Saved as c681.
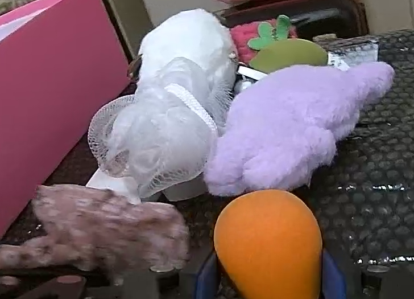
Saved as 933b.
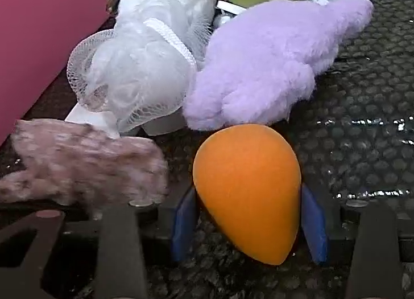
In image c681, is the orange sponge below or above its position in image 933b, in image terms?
Below.
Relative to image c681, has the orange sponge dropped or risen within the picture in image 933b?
Risen.
